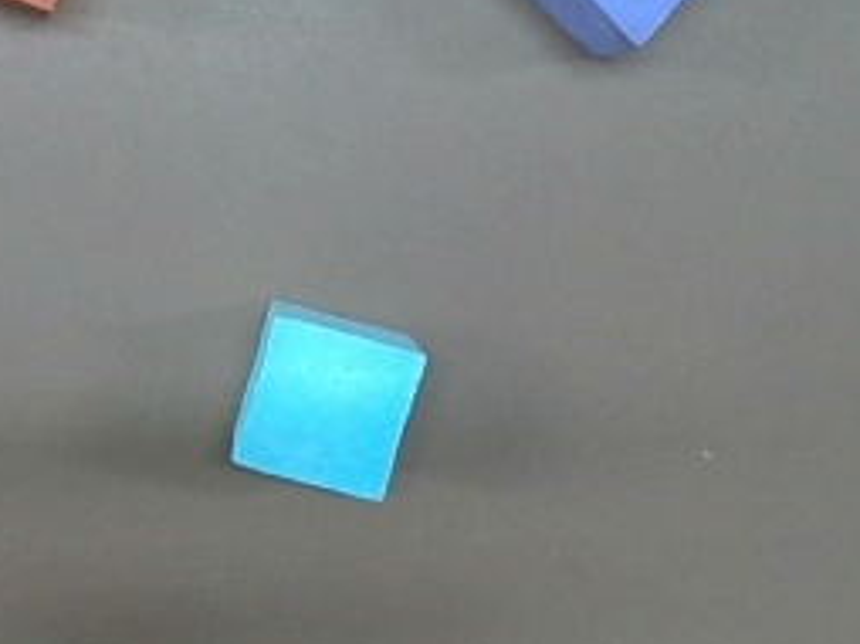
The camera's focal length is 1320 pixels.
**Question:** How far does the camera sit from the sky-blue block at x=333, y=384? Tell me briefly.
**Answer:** The depth of the sky-blue block at x=333, y=384 is 499 millimetres.

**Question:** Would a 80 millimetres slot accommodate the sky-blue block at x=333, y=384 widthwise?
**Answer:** yep

